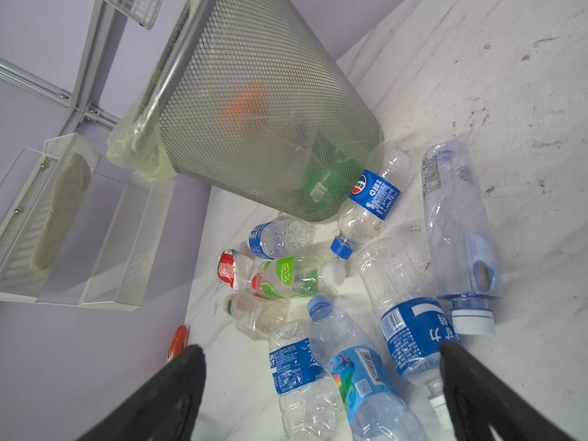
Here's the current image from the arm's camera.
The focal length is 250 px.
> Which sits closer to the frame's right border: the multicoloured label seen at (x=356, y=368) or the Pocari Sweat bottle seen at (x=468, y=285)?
the Pocari Sweat bottle
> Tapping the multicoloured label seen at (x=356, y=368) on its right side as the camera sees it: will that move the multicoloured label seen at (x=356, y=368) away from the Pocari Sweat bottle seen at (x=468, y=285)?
yes
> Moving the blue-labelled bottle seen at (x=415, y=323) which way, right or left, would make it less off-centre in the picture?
left
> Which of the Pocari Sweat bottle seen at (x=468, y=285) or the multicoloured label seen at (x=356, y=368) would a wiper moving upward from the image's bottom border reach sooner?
the multicoloured label
